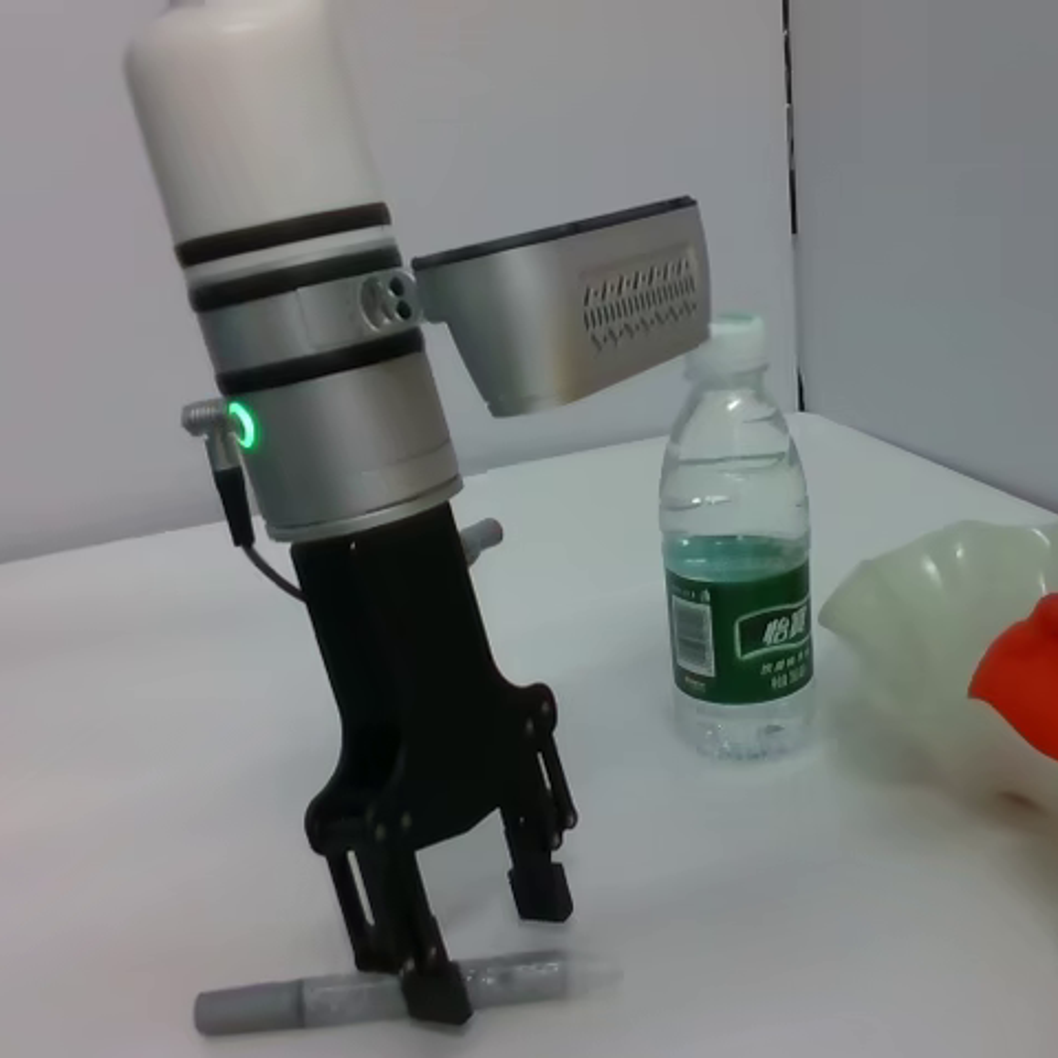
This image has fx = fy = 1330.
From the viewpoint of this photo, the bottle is 51.5 centimeters away.
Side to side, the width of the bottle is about 5.9 centimeters.
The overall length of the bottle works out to 17.8 centimeters.
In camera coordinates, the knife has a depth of 40.7 centimeters.
